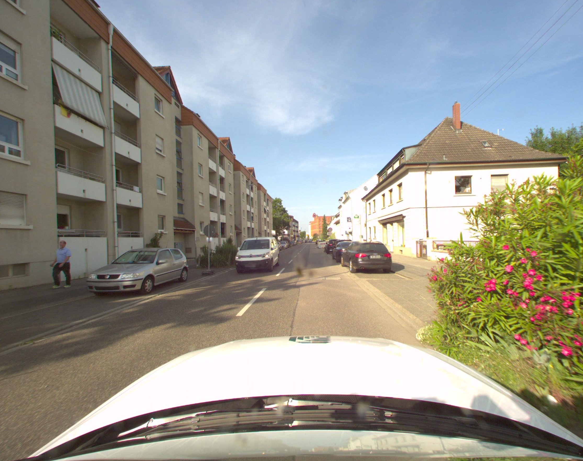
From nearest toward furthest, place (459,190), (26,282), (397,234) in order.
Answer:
(26,282) < (459,190) < (397,234)

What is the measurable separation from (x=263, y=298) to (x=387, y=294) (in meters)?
3.35

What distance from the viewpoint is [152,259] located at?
345 inches

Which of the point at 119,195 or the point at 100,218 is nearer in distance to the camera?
the point at 100,218

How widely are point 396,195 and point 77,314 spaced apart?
2200 centimetres

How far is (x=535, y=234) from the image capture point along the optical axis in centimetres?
249

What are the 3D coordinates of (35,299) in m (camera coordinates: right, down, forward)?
(-7.51, 2.02, 7.91)

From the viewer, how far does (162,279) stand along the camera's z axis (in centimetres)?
902

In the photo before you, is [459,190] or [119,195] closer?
[119,195]

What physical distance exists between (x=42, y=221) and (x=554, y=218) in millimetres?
14859

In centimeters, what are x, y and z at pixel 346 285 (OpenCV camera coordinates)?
(184, 179, 822)

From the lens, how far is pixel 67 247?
387 inches

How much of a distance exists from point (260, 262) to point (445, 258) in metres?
10.2

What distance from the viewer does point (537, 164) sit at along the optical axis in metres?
18.1

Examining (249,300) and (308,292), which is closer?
(249,300)

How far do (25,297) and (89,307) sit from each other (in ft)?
11.8

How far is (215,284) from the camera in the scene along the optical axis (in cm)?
959

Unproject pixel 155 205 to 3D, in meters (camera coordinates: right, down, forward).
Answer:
(-9.17, -1.65, 18.04)

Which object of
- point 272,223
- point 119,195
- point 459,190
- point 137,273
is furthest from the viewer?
point 272,223

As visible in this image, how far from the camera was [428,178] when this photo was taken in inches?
744

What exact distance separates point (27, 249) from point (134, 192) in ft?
25.5

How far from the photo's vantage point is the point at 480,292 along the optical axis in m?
2.78

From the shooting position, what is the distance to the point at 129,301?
7.30 metres
